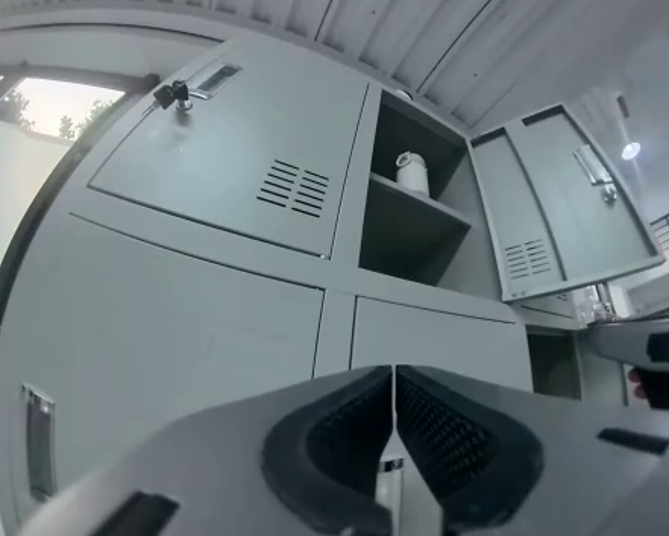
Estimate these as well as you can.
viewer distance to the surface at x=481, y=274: 14.3in
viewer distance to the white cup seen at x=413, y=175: 16.3in
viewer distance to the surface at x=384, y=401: 4.0in
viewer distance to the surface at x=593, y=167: 8.4in
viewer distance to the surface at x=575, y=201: 9.3in
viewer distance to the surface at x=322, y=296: 8.2in
